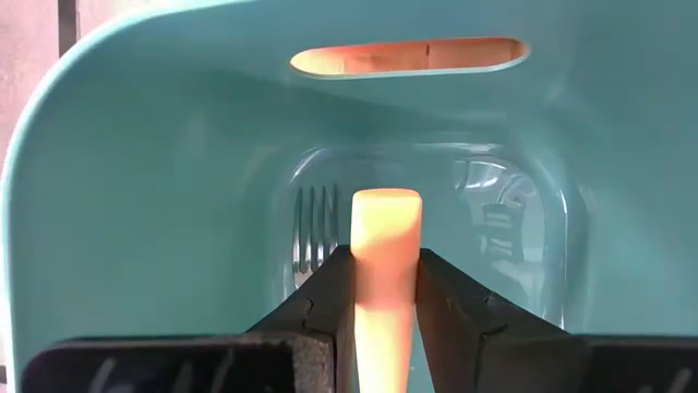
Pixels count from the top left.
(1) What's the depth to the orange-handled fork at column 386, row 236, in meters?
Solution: roughly 0.094 m
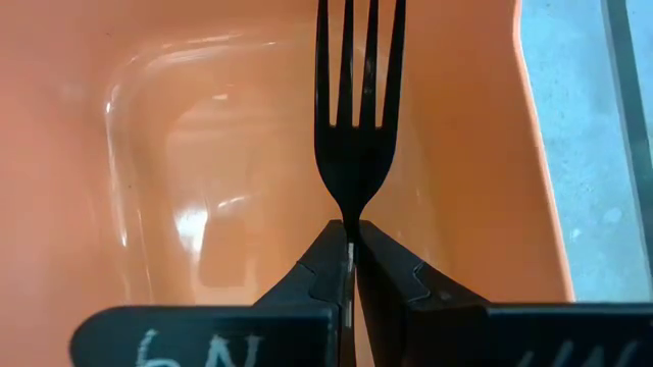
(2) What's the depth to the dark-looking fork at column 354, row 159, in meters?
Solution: roughly 0.100 m
